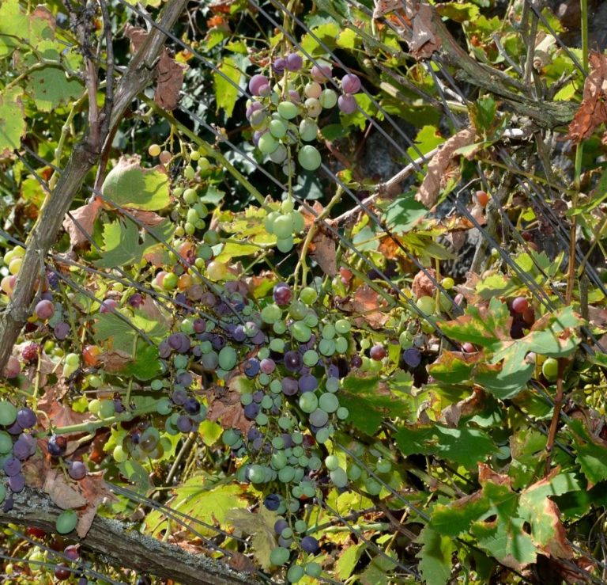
1. Planning a pinch grasp: is the grape leaf at (136, 186) narrower than the 3 cm finger gap?
No.
2. how long the brown dried leaf at (591, 100) is?
About 7.2 cm.
3. how wide would u say the hanging grape bunch at (294, 108) is
About 8.9 cm.
